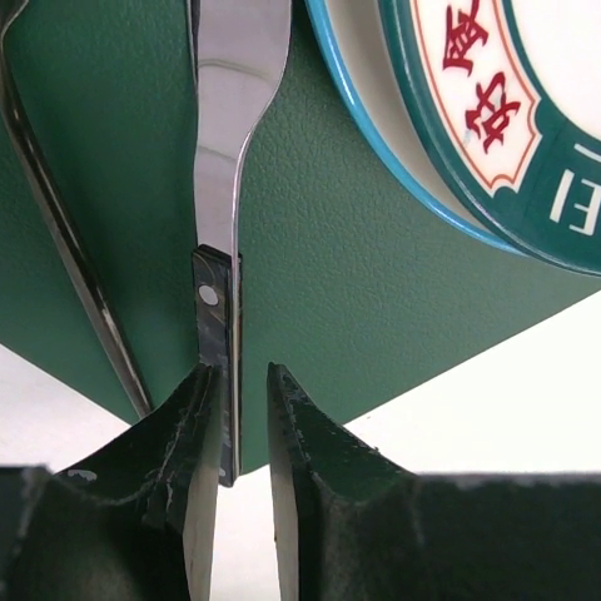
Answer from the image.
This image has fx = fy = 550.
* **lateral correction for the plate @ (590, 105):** Right 8 centimetres.
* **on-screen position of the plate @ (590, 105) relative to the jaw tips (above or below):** Above.
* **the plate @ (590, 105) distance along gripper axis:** 3 centimetres.
